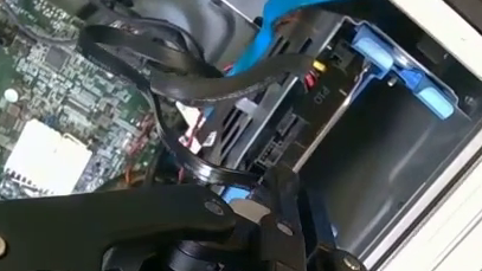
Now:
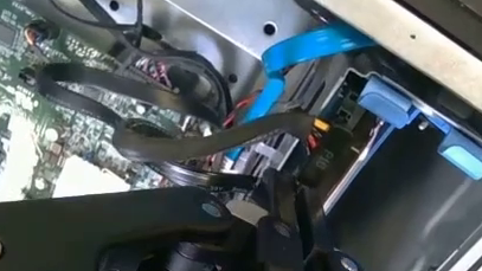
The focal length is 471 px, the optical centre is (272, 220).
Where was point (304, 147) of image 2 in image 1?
[303, 85]
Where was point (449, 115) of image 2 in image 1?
[424, 62]
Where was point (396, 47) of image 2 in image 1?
out of view
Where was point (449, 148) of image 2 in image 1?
[423, 90]
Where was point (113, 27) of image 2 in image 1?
out of view
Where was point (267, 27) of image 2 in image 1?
out of view
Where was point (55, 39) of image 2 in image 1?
out of view
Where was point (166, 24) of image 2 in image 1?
out of view
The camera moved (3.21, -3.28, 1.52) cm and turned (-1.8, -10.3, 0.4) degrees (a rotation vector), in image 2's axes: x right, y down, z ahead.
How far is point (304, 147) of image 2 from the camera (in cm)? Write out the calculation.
Match in image 1: (303, 85)
Lens distortion: small
With the camera's turn undone = (303, 85) rotated by (1.8, 10.3, -0.4) degrees = (390, 64)
Disparity in x = 390 - 304 = 86 px
Pixels from centre = 390 - 272 = 118 px
Depth = (focal length × move right - pixels from centre × move ahead) / disparity = (471 × 3.21 - 118 × 1.52) / 86 = (1511.91 - 179.36) / 86 = 1332.55 / 86 = 15.5 cm
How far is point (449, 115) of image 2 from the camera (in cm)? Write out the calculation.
Match in image 1: (424, 62)
Lens distortion: small
With the camera's turn undone = (424, 62) rotated by (1.8, 10.3, -0.4) degrees = (526, 30)
Disparity in y = 30 - 115 = -85 px
Pixels from centre = 30 - 220 = -190 px
Depth = (focal length × move down - pixels from centre × move ahead) / disparity = (471 × (-3.28) - (-190) × 1.52) / (-85) = (-1544.88 - (-288.8)) / (-85) = -1256.08 / (-85) = 14.8 cm
